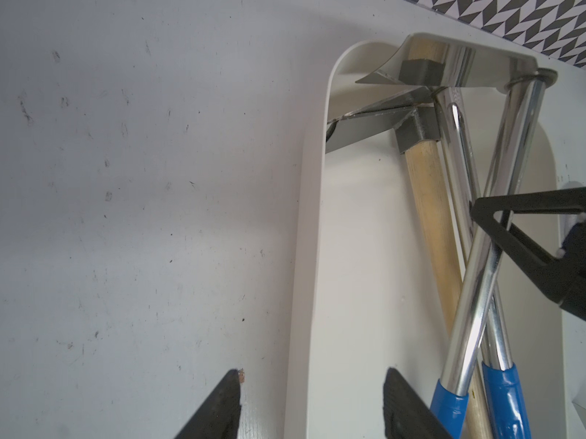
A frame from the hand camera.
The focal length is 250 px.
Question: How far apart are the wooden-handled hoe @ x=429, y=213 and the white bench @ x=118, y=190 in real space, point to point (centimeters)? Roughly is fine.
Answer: Approximately 28 centimeters

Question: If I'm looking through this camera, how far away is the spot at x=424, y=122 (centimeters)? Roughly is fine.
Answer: Approximately 24 centimeters

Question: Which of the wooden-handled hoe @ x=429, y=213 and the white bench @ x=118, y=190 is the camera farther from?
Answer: The wooden-handled hoe

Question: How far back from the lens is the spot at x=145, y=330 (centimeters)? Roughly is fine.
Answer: Approximately 18 centimeters

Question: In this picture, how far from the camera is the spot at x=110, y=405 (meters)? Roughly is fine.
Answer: Approximately 0.17 meters

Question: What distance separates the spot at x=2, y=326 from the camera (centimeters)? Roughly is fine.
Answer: Approximately 16 centimeters

